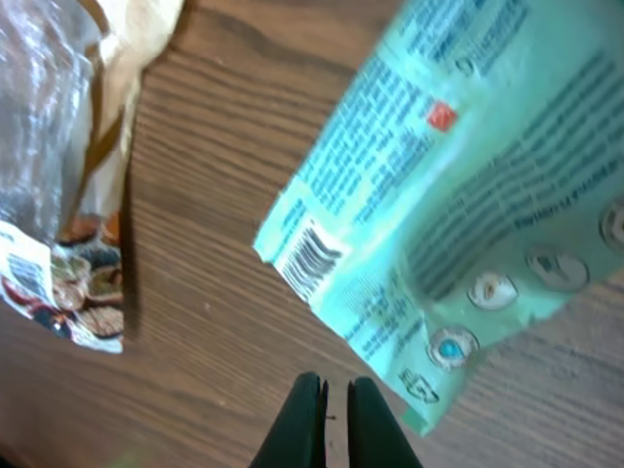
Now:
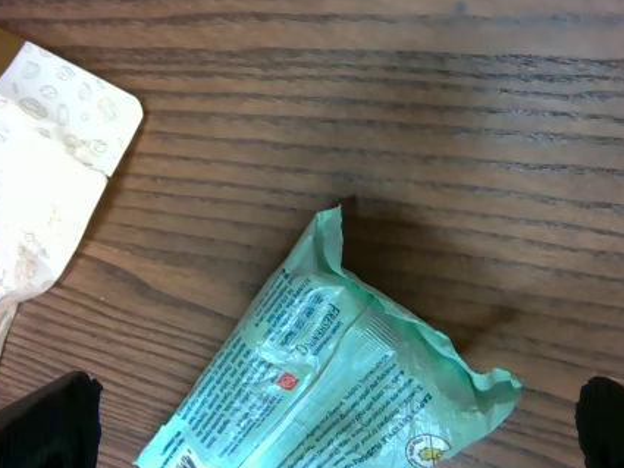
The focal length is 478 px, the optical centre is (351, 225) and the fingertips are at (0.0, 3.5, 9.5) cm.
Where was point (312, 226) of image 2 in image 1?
out of view
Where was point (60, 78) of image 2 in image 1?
out of view
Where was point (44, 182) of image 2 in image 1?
out of view
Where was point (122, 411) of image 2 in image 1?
[246, 200]
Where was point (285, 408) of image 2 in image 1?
[436, 158]
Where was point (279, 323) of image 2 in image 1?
[434, 22]
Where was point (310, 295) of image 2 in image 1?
out of view
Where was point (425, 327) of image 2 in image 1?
out of view
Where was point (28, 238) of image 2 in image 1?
out of view
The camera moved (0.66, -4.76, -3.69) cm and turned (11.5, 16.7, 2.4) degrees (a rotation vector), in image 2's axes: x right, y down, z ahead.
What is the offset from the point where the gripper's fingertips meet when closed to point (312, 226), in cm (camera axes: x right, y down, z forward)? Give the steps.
Same point in image 1: out of view, so can't triangulate
Depth by eye: about 14.1 cm
Right of the camera = (x - centre x) * depth / focal length = (312 - 351) * 14.1 / 478 = -1.2 cm
Down from the camera = (y - centre y) * depth / focal length = (226 - 225) * 14.1 / 478 = 0.0 cm
From the fingertips = (right, down, depth) - fingertips = (-1.2, 0.0, 14.1) - (0.0, 3.5, 9.5) = (-1.2, -3.5, 4.6) cm
If I closed now, would that point be between the fingertips? no
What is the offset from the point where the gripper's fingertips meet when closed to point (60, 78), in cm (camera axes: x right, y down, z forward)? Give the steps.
Same point in image 1: out of view, so can't triangulate
Depth by eye: about 15.6 cm
Right of the camera = (x - centre x) * depth / focal length = (60 - 351) * 15.6 / 478 = -9.5 cm
Down from the camera = (y - centre y) * depth / focal length = (78 - 225) * 15.6 / 478 = -4.8 cm
From the fingertips = (right, down, depth) - fingertips = (-9.5, -4.8, 15.6) - (0.0, 3.5, 9.5) = (-9.5, -8.3, 6.1) cm
If I closed now, would that point be between the fingertips? no
